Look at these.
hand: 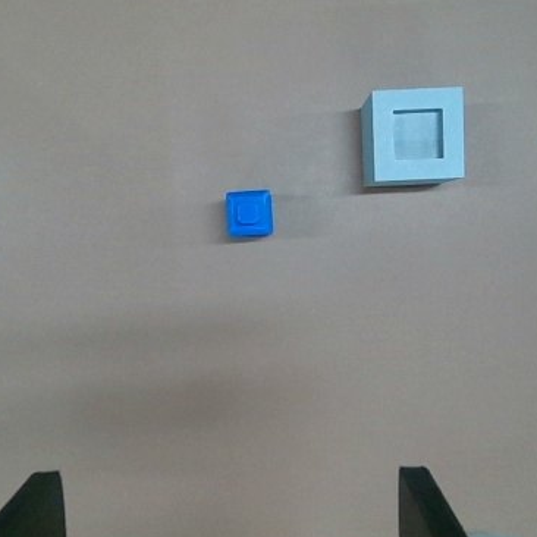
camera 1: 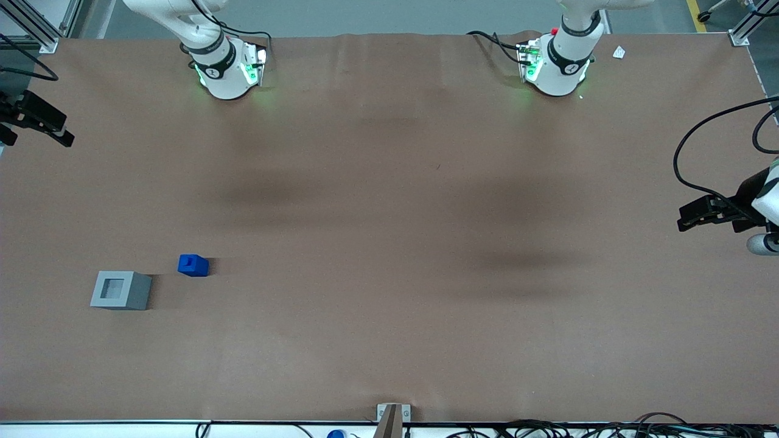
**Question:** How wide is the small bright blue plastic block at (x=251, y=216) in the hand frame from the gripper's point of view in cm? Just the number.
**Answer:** 4.7

